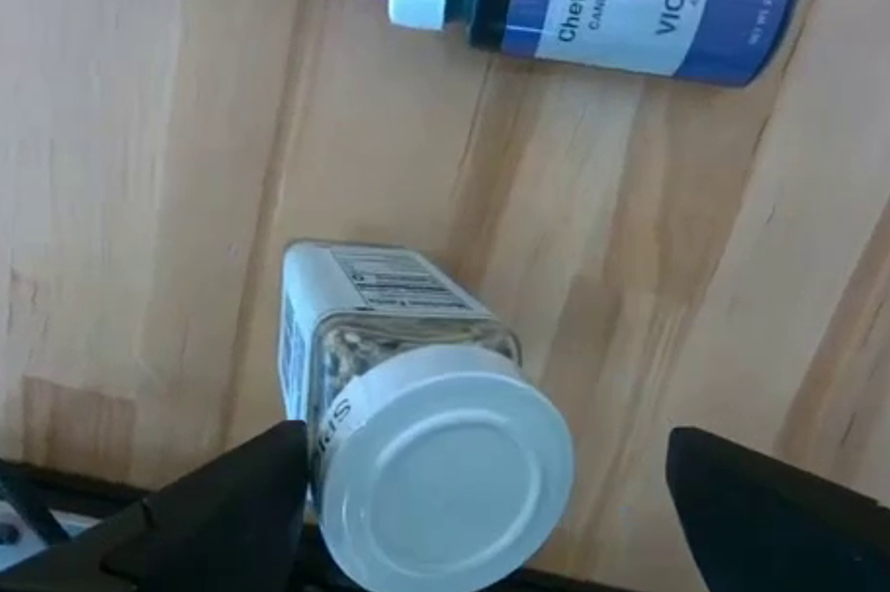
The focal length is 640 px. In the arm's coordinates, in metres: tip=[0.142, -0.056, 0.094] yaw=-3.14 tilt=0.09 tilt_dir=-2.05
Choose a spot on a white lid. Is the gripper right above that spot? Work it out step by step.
White lid: pixel (439, 479)
Going straight down, the gripper lands at: (492, 450)
Error right in the image ≈ -0.010 m
Error up in the image ≈ 0.003 m
Image right, in the arm's axes = (cos(yaw), sin(yaw)) = (cos(-3.14), sin(-3.14)) = (-1.000, -0.002)
Image up, in the arm's axes = (-sin(yaw), cos(yaw)) = (0.002, -1.000)
Move = error right * image right + error up * image up = -0.010 * (-1.000, -0.002) + 0.003 * (0.002, -1.000) = (0.010, -0.003) m
Goal = tip + move = (0.142, -0.056) + (0.010, -0.003) = (0.152, -0.059) m
Distance to move = sqrt(0.010^2 + (-0.003)^2) = 0.010 m
Lined up (within 0.02 m)? 0.010 < 0.02, so yes
